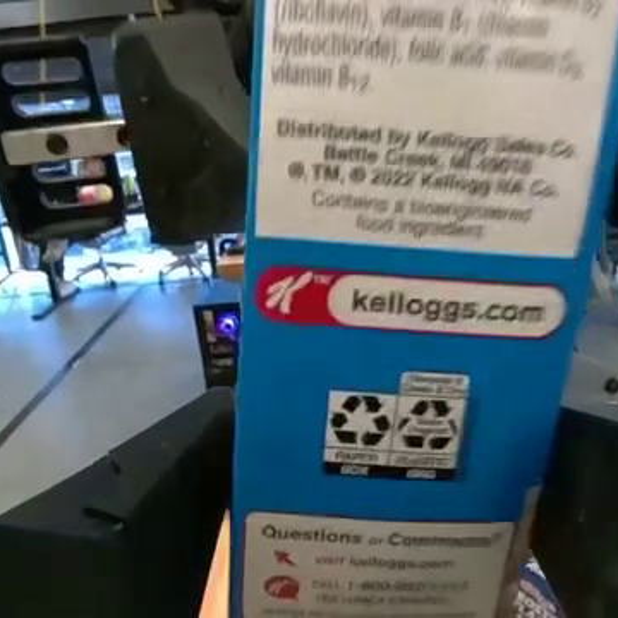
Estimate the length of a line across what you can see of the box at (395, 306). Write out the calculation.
Real size ≈ 4.2 cm
Opposite edges: (244, 299), (580, 316)
Apparent size = sqrt((580 - 244)^2 + (316 - 299)^2) = 336 px
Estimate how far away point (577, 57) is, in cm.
6.2
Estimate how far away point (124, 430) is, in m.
2.538
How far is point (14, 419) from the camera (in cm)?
270.1
